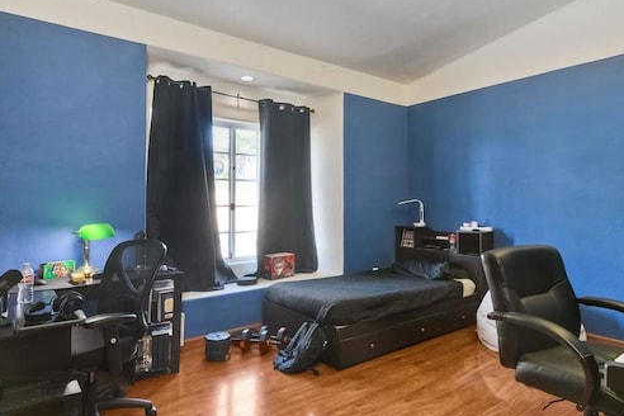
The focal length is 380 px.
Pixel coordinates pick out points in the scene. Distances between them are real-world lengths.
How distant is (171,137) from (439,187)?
2998 millimetres

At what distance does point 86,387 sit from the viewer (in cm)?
202

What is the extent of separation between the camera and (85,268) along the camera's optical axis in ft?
8.47

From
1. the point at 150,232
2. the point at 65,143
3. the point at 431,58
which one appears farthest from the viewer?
the point at 431,58

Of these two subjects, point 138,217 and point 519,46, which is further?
point 519,46

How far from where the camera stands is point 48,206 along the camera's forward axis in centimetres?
259

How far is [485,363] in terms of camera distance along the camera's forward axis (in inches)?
117

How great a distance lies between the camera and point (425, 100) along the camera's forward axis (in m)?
4.66

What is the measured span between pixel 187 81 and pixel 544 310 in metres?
3.20

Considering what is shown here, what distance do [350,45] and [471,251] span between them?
242 centimetres

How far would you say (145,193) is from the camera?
9.98ft

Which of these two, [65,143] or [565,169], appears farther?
[565,169]

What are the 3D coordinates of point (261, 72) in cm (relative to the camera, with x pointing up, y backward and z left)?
(129, -358, 48)

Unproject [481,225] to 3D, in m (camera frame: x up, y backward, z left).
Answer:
(-0.18, -4.15, -1.80)

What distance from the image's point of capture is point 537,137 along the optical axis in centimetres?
372

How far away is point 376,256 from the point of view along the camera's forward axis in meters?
4.61

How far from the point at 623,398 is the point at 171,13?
350 cm

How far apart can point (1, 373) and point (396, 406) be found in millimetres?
2033

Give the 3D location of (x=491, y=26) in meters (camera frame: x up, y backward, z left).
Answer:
(1.73, -3.62, -1.70)

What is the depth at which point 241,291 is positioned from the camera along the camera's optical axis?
356 centimetres

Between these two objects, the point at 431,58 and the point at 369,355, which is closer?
the point at 369,355

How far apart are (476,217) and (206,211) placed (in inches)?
111

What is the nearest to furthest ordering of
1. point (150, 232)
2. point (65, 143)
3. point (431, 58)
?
point (65, 143) → point (150, 232) → point (431, 58)
